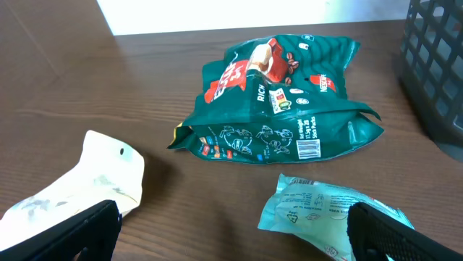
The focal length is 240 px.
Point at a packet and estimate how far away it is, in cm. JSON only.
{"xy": [275, 114], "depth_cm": 23.2}
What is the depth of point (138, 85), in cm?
45.9
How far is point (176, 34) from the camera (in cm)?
62.3
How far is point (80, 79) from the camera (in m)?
0.512
